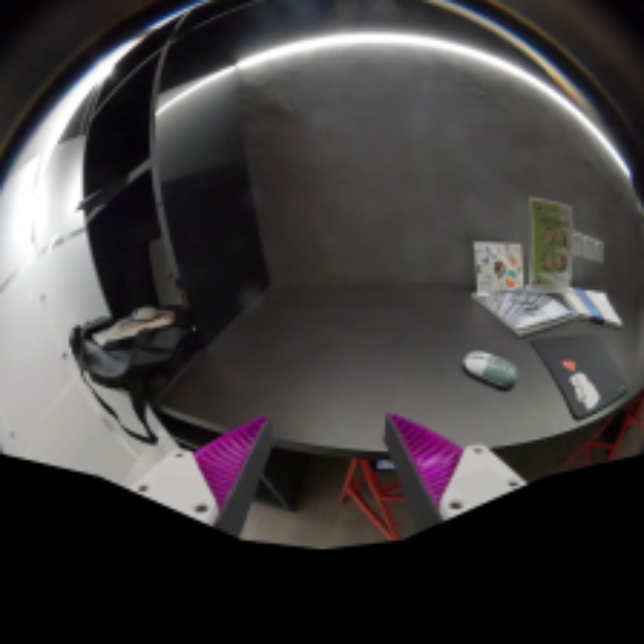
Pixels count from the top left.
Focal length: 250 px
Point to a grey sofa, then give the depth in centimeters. No grey sofa in view, so I can't say.
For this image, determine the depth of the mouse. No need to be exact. Roughly 35 centimetres from the viewpoint.
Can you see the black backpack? Yes.
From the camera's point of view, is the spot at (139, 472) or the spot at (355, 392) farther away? The spot at (139, 472) is further away.
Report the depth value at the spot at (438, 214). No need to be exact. Somewhere near 66 centimetres.
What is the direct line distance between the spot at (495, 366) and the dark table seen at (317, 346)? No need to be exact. They're about 35 centimetres apart.
